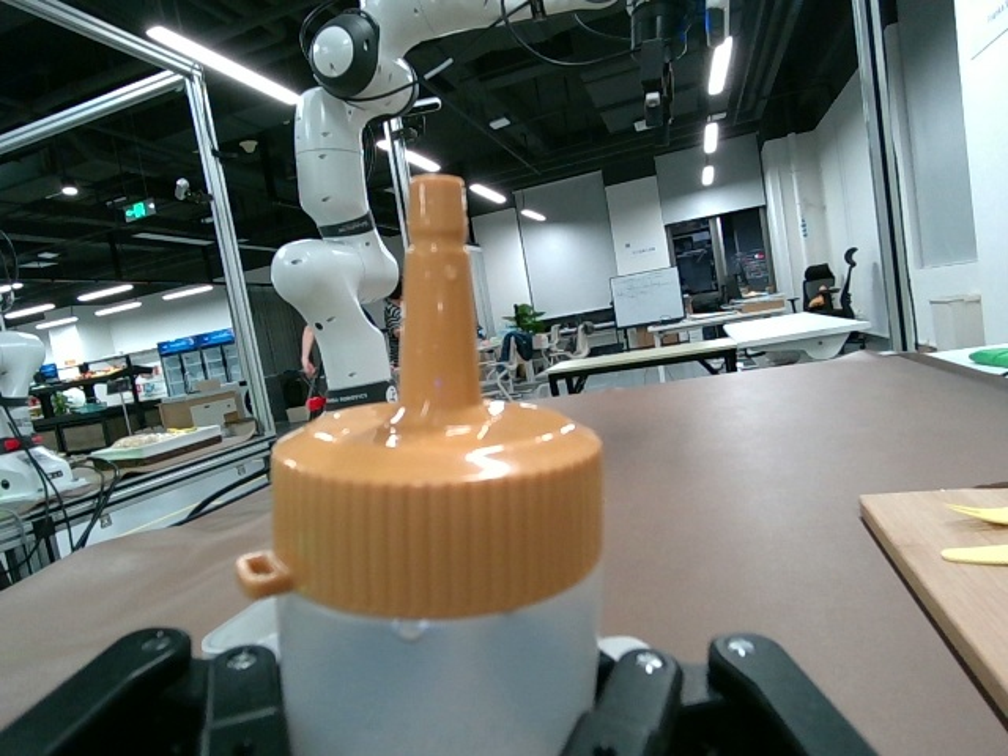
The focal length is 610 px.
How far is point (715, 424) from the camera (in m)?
0.935
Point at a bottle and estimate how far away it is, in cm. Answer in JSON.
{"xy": [438, 520], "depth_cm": 8.3}
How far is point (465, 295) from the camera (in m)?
0.102
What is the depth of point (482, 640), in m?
0.087
